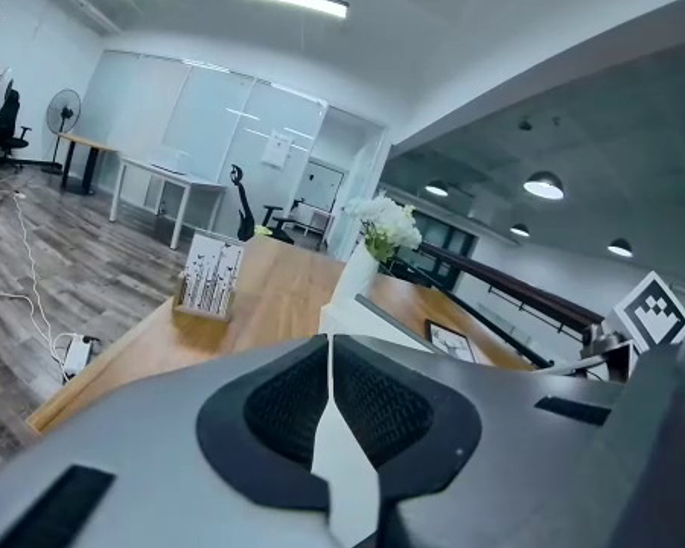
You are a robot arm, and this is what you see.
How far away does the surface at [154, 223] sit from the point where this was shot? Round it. 2.59 meters
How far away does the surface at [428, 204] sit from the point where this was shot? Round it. 4.68 meters
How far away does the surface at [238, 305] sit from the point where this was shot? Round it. 0.45 meters
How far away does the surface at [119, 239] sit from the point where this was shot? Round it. 1.76 meters
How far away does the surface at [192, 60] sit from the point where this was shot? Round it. 2.18 meters
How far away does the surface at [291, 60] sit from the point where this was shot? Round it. 2.47 meters
